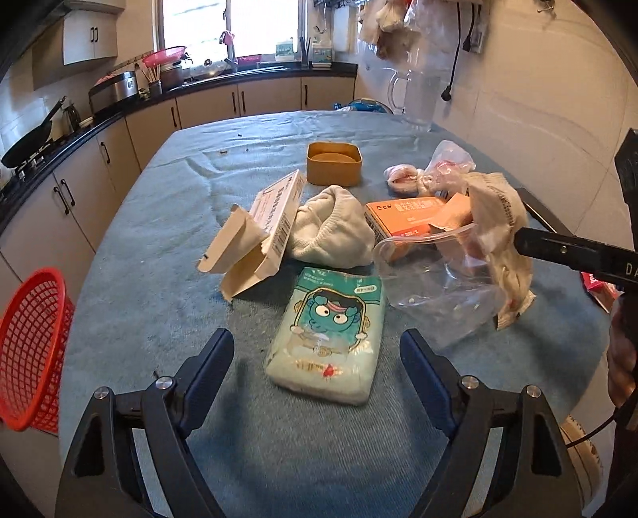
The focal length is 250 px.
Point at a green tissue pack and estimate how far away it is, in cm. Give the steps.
Pixel: (331, 335)
Edge pixels: (281, 323), (380, 345)
Span in the image = sqrt((380 - 281)^2 + (345 - 323)^2) = 101 px
Physical span: about 5.5 cm
Distance = focal length * physical span / span in the image = 250 * 5.5 / 101 = 13.6 cm
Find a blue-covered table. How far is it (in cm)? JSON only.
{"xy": [160, 247], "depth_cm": 19.2}
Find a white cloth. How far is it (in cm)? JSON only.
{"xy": [331, 227], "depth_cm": 15.4}
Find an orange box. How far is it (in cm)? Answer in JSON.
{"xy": [403, 219], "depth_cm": 18.8}
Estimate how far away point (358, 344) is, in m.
0.123
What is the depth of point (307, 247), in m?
0.160
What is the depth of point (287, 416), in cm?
11.0
